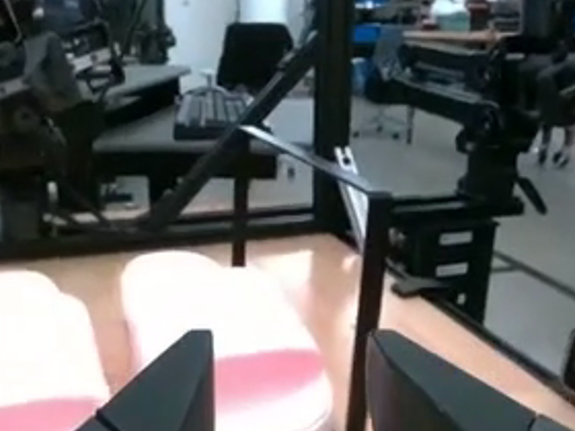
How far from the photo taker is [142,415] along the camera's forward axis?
7.3 centimetres

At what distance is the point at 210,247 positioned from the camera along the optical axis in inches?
30.78

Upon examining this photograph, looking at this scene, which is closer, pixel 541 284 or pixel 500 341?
pixel 500 341

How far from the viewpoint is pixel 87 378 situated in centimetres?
31.6

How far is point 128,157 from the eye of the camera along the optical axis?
1.058 meters

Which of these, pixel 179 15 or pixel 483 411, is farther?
pixel 179 15

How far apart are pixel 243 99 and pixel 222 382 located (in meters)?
1.009

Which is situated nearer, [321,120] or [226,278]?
[226,278]

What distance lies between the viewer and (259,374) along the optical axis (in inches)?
13.21

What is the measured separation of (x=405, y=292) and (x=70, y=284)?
33.2 cm

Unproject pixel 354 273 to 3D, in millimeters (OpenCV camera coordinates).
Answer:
(68, 61, 699)

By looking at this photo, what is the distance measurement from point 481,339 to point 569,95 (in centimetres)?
33.6

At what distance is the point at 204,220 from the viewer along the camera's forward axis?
84.2cm

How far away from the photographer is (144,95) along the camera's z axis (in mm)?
1291

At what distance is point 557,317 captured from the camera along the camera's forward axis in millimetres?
2478

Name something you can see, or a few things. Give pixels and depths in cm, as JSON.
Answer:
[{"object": "pink slides", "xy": [52, 366], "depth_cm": 31.8}]

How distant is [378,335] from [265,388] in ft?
0.796

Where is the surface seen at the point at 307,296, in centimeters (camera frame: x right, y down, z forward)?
(1.7, 7.8, 64.1)
